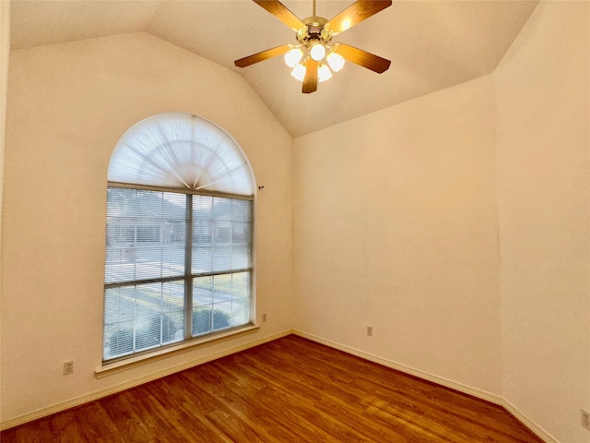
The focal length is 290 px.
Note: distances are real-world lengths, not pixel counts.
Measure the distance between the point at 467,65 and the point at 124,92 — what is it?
3284 millimetres

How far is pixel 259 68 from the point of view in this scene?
3613 mm

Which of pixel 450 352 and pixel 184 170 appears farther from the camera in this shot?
pixel 184 170

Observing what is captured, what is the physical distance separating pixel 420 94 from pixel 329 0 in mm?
1309

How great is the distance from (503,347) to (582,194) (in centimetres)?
144

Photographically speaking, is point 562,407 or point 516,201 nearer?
point 562,407

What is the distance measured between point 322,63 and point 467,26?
1280 mm

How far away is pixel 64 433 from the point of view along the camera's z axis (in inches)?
87.1

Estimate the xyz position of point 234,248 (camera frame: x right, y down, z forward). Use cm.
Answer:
(-80, 36, 386)

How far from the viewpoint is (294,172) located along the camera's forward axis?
14.7 feet

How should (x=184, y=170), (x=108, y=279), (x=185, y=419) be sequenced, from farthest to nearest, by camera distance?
(x=184, y=170), (x=108, y=279), (x=185, y=419)

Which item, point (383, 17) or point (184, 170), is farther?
point (184, 170)

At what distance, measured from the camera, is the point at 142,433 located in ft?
7.26

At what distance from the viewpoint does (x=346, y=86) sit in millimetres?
3367

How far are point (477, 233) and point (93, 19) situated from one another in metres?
3.85

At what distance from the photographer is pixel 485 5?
2.25 m

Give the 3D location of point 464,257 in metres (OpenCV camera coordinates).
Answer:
(1.62, 0.35, 2.79)

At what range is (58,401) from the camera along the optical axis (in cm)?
247

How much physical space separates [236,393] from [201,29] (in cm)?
367

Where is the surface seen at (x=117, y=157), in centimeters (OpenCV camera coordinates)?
(-178, -64, 291)

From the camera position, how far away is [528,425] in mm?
2250

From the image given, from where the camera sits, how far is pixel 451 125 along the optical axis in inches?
114

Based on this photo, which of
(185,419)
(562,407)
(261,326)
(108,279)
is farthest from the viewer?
(261,326)
